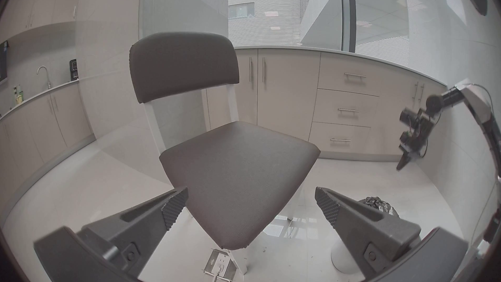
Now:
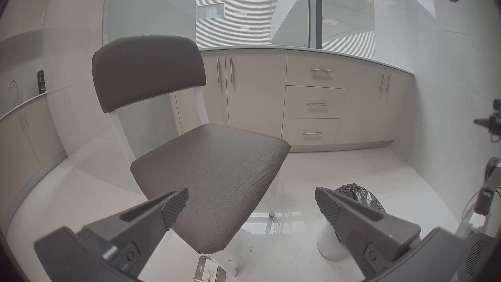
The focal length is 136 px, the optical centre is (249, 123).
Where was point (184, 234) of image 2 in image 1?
[208, 228]
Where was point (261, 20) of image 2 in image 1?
[294, 20]
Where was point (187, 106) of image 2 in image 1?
[217, 102]
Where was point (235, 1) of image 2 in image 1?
[268, 1]
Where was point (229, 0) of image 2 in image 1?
[260, 0]
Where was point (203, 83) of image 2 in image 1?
[237, 81]
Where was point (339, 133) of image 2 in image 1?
[368, 142]
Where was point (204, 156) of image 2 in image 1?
[234, 153]
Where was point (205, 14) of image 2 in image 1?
[236, 13]
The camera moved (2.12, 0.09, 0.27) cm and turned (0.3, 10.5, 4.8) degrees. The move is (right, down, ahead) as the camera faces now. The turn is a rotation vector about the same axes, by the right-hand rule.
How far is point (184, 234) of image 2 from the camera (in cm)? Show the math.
In image 1: (208, 228)
Lens distortion: too large to triangulate
Depth ~ 16.9 cm
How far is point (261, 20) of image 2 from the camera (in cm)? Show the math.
In image 1: (294, 20)
Lens distortion: too large to triangulate
Depth ~ 111.6 cm
